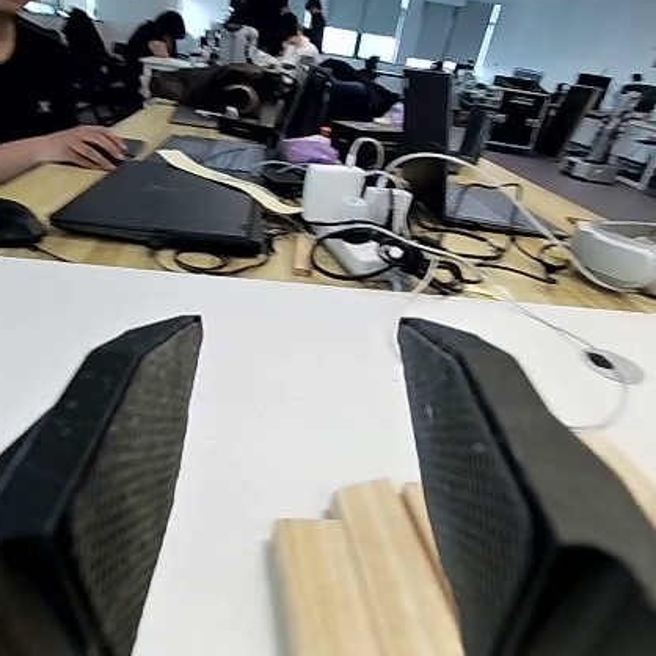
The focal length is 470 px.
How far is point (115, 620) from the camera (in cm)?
6.3
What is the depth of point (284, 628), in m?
0.23
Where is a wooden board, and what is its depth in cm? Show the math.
Position in the image: (327, 619)
Opposite edges: (282, 609), (362, 593)
Size in the image = √((362 - 282)² + (609 - 593)²) = 82 px
True size ≈ 3.9 cm
Distance = focal length · true size / size in the image = 470 · 3.9 / 82 = 22.4 cm
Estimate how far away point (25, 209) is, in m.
0.59
